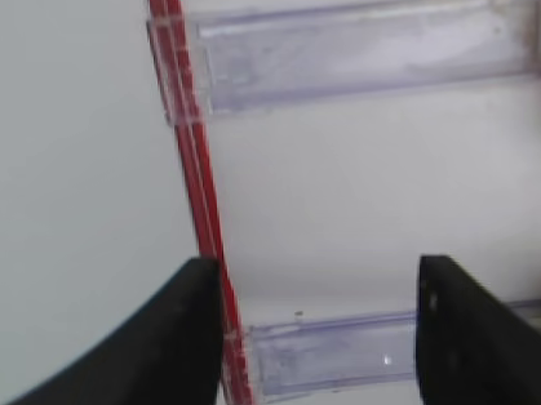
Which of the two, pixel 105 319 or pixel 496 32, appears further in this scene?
pixel 105 319

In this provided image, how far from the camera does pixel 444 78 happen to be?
0.222m

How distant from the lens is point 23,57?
225 mm

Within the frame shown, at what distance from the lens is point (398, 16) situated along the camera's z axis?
0.212 m

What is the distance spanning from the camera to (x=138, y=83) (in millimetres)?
227

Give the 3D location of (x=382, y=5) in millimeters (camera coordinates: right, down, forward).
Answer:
(38, -67, 211)

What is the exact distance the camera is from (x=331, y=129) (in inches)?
9.16

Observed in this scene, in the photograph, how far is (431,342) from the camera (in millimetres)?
107

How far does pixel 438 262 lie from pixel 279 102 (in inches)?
5.02

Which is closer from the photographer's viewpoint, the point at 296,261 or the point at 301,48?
the point at 301,48

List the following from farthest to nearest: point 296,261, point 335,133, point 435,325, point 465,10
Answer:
point 296,261
point 335,133
point 465,10
point 435,325

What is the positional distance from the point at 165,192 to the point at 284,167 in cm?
4.7

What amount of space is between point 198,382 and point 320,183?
0.485ft

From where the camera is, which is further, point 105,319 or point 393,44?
point 105,319

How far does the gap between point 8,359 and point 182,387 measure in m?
0.221

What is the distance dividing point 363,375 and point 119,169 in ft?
0.459

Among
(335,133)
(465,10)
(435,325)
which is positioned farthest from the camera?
(335,133)

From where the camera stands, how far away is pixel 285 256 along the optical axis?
25.9cm

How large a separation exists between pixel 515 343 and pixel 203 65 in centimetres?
16.5

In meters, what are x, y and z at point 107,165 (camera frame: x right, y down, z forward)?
(-0.061, -0.014, 0.243)

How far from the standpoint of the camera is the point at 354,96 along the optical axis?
22.6 centimetres

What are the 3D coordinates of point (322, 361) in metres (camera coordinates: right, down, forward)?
(0.023, 0.070, 0.283)

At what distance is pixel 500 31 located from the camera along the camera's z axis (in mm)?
213
